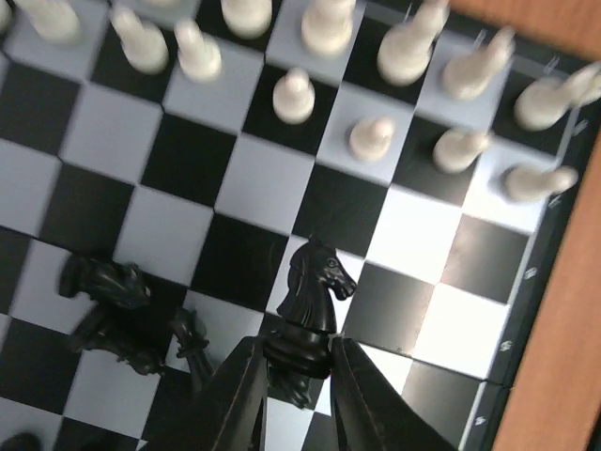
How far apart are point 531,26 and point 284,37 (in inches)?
4.48

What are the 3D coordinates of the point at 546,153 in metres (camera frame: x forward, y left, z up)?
(0.150, -0.103, 0.030)

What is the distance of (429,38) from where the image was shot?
0.403ft

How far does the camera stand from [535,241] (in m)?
0.151

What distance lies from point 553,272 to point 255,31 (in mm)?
168

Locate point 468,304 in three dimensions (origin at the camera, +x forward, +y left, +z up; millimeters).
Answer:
(150, -70, -32)

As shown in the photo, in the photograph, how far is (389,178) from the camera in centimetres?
14.7

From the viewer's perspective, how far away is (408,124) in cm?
14.7

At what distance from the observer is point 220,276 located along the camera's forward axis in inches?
5.71

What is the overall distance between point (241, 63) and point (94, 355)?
0.129 m

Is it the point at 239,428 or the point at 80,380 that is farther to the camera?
the point at 80,380

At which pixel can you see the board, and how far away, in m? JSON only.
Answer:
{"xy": [188, 234], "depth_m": 0.144}

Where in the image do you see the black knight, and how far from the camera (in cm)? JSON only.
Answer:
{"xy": [315, 282], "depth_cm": 8.9}

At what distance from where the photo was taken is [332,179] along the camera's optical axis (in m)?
0.146

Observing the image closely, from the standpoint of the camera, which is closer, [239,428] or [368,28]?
[239,428]

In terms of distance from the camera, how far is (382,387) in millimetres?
64

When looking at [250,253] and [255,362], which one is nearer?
[255,362]

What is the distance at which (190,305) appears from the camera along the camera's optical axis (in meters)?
0.145

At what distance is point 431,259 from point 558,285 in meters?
0.070
